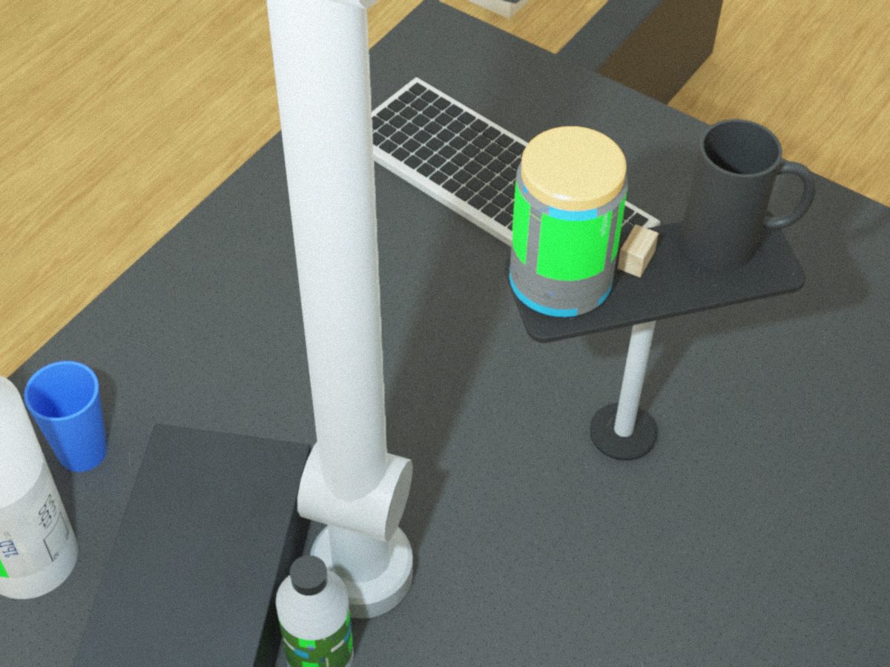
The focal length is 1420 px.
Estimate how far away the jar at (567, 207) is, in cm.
118.7
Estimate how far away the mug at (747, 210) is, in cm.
122.1
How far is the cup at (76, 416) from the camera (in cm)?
142.0
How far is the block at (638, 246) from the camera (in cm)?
120.9
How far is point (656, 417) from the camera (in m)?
1.428
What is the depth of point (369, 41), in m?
2.858
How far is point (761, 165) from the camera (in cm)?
118.8
